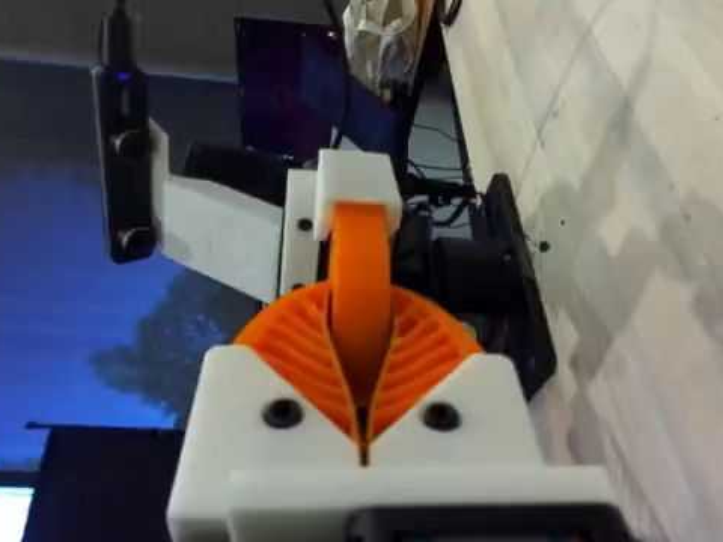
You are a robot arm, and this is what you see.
Prompt: What's the distance from my viewpoint to the point at x=267, y=447, in m? A rough figure will do.
Response: ~0.13m

Prompt: State how much farther from the camera the point at x=149, y=410 is than the point at x=574, y=213. Give it in m. A rough figure will do.
Response: ~1.89m

Prompt: How far is the point at x=305, y=496 away from the point at x=267, y=447, in m? A rough figure will do.
Response: ~0.02m

Prompt: Is the point at x=35, y=369 less than 5m out from the lens? True or false?
Response: true

Prompt: Give the depth of the point at x=576, y=240 relative to the camera. Give it in m. A rough figure will do.
Response: ~0.38m

Prompt: farther from camera: the point at x=305, y=496 or the point at x=86, y=465?
Response: the point at x=86, y=465

Prompt: Please compute the straight-line distance between the point at x=149, y=410 and the point at x=35, y=369. Give it in m. A rough figure will do.
Response: ~0.51m

